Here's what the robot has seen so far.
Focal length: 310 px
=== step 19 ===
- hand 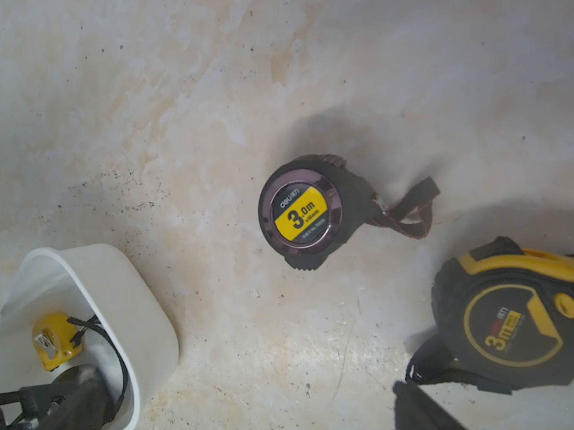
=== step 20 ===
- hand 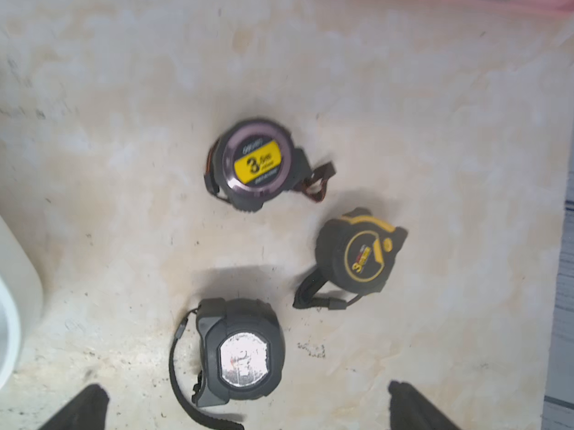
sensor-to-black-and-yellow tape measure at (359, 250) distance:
25cm
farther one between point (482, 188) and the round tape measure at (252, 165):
Point (482, 188)
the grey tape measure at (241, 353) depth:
22cm
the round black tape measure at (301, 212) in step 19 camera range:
18cm
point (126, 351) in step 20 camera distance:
23cm
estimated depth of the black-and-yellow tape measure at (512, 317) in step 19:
16cm
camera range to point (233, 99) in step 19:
22cm
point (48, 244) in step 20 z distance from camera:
20cm
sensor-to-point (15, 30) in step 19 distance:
29cm
